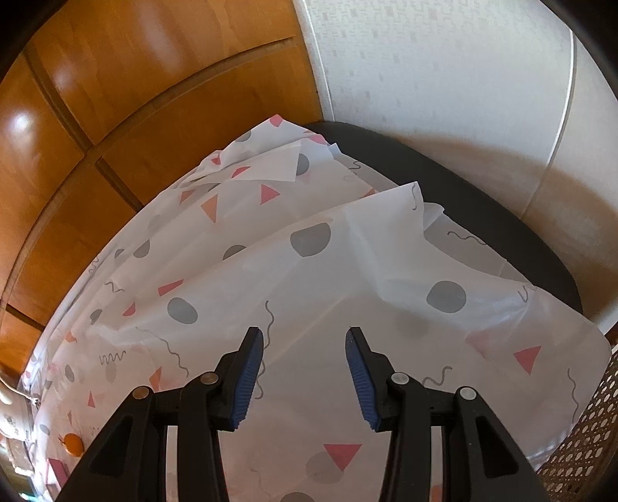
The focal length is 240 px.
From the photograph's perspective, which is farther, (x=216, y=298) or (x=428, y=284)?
(x=216, y=298)

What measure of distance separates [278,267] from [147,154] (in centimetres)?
29.9

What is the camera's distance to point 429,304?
161 mm

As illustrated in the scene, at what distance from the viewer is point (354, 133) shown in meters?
0.341

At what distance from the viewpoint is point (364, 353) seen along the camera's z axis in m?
0.092

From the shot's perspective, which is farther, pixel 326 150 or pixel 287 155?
pixel 326 150

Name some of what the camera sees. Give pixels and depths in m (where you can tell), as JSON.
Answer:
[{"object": "patterned cloth", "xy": [309, 270], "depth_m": 0.184}, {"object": "wicker chair", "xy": [579, 436]}]

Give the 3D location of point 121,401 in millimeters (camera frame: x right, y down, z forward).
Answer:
(-226, 163, 193)

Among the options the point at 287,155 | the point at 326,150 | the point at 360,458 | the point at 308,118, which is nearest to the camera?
the point at 360,458

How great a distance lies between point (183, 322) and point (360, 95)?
0.422 m

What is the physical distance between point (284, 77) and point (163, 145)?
0.240 m

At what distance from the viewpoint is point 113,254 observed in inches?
12.12

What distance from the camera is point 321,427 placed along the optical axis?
15.2cm

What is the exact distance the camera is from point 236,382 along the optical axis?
7.6cm

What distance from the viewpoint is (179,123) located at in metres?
0.279

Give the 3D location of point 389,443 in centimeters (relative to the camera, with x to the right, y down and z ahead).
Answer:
(6.3, 13.0, 13.3)

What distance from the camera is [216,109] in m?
0.300

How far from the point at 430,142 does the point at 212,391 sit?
1.233 ft
